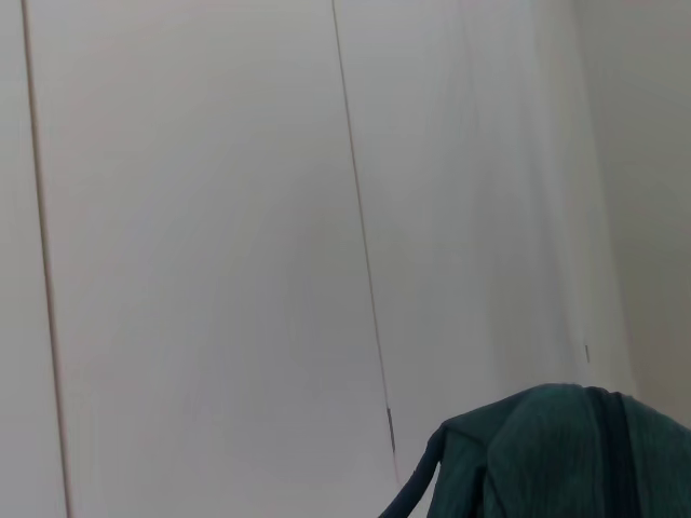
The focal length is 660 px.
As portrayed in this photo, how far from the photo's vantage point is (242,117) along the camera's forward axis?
1.923ft

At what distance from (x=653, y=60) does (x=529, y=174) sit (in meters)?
0.605

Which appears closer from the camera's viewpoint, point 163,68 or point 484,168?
point 163,68

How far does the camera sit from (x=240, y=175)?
22.46 inches

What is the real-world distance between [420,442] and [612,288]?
0.870m

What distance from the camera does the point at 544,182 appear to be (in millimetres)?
1186

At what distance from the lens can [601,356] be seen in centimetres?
127.6

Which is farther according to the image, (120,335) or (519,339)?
(519,339)

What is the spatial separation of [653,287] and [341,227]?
1033 millimetres

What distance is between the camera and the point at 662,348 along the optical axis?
1.427m

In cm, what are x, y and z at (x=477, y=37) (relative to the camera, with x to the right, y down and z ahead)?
(22.4, -36.2, 106.7)

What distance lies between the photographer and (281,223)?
0.600 meters

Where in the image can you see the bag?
(561, 454)

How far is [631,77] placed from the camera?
1.516m

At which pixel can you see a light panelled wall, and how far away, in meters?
(217, 216), 0.541 meters

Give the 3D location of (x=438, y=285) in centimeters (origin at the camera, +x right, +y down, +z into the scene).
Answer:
(12.4, 2.9, 81.1)

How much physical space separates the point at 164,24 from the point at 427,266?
411mm

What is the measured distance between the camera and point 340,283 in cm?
65.7

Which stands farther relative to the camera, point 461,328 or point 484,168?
point 484,168
